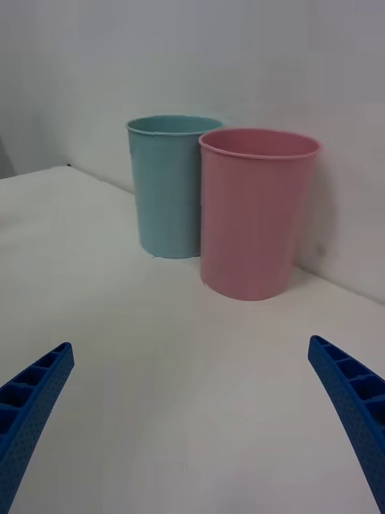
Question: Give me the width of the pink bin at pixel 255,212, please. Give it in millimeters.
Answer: 142mm

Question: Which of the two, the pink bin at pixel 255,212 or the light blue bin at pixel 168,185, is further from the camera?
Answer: The farther one is the light blue bin.

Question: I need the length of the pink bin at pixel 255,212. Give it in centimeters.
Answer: close to 26.5cm

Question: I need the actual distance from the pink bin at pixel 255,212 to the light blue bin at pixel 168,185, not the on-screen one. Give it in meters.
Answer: Close to 0.164m.

